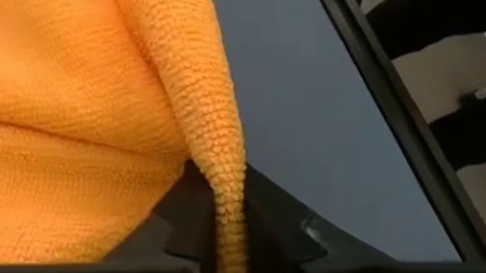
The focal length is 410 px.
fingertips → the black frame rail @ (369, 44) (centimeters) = 13.6
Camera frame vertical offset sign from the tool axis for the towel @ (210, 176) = up
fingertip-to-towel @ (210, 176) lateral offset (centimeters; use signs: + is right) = -0.4
